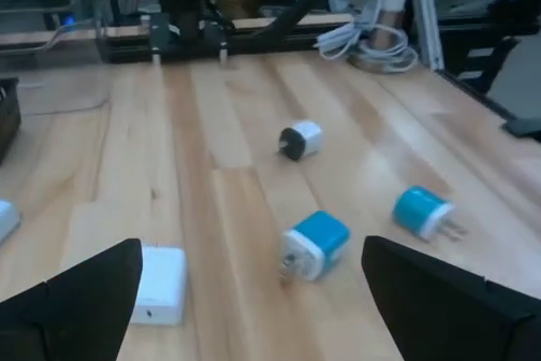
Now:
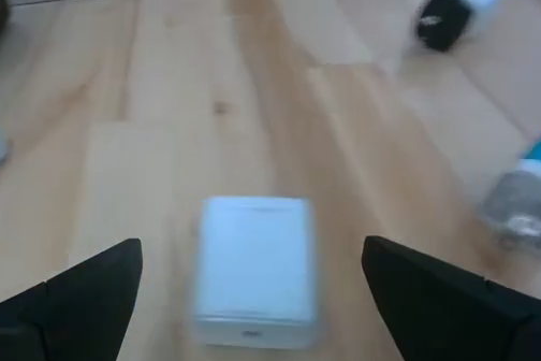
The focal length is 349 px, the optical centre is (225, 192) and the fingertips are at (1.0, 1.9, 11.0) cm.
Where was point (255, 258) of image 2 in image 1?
[155, 276]
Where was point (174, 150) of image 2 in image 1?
[124, 221]
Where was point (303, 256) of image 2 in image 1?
[177, 276]
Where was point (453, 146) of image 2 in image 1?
[282, 220]
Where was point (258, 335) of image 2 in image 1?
[153, 314]
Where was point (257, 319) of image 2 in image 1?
[151, 303]
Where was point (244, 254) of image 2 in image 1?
[149, 274]
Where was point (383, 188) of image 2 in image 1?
[239, 245]
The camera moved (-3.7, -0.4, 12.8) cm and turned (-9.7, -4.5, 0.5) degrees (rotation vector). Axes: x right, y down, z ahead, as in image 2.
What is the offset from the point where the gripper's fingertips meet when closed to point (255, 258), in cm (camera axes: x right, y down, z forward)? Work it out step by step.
Match in image 1: (155, 276)
Lens distortion: small
Without the rotation = (155, 276) rotated by (9.7, 4.5, -0.5) degrees = (185, 215)
Parallax in x = 185 − 255 = -70 px
Pixels from centre = 185 − 225 = -40 px
Depth = (focal length × move right − pixels from centre × move ahead) / parallax = (349 × (-3.7) − (-40) × 12.8) / (-70) = (-1291.3 − (-512)) / (-70) = -779.3 / (-70) = 11.1 cm
Right of the camera = (x − centre x) × depth / focal length = (255 − 225) × 11.1 / 349 = 1.0 cm
Down from the camera = (y − centre y) × depth / focal length = (258 − 192) × 11.1 / 349 = 2.1 cm
From the fingertips = (right, down, depth) − fingertips = (1.0, 2.1, 11.1) − (1.0, 1.9, 11.0) = (0.0, 0.2, 0.1) cm
Between the fingers? yes
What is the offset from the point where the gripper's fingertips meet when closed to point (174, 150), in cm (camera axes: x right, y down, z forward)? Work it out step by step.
Match in image 1: (124, 221)
Lens distortion: small
Without the rotation = (124, 221) rotated by (9.7, 4.5, -0.5) degrees = (153, 163)
Parallax in x = 153 − 174 = -21 px
Pixels from centre = 153 − 225 = -72 px
Depth = (focal length × move right − pixels from centre × move ahead) / parallax = (349 × (-3.7) − (-72) × 12.8) / (-21) = (-1291.3 − (-921.6)) / (-21) = -369.7 / (-21) = 17.6 cm
Right of the camera = (x − centre x) × depth / focal length = (174 − 225) × 17.6 / 349 = -2.6 cm
Down from the camera = (y − centre y) × depth / focal length = (150 − 192) × 17.6 / 349 = -2.1 cm
From the fingertips = (right, down, depth) − fingertips = (-2.6, -2.1, 17.6) − (1.0, 1.9, 11.0) = (-3.6, -4.0, 6.6) cm
Between the fingers? no
